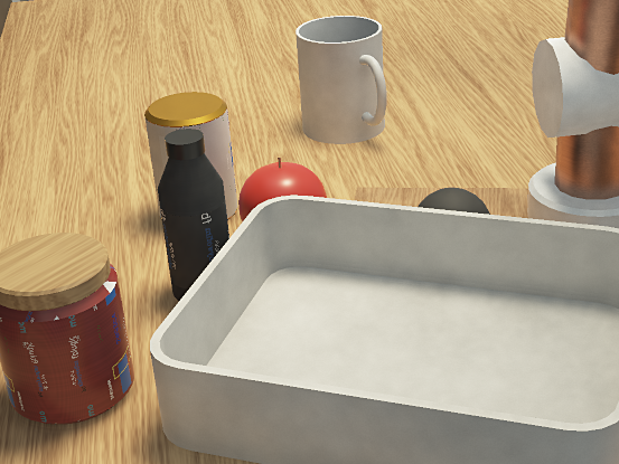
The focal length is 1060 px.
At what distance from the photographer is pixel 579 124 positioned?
2.811 feet

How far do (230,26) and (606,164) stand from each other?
29.40 inches

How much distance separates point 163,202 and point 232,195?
0.518 ft

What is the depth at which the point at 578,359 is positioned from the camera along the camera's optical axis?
75.9 cm

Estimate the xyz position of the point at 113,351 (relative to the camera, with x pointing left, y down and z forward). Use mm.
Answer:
(135, 82, 731)

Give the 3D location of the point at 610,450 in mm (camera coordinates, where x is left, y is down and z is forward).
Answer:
(-173, 126, 607)

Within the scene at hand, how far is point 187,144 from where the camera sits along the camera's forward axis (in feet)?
2.640

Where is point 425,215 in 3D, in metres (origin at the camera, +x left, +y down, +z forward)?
(-0.092, -0.013, 0.833)

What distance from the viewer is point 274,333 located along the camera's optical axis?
0.812 metres

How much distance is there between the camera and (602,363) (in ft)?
2.469

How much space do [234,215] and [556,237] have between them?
12.68 inches

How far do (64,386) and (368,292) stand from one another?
260 millimetres

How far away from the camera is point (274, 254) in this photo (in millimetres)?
884

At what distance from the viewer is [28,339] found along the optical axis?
698 millimetres

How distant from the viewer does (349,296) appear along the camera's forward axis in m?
0.851

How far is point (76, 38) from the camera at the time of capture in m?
1.487
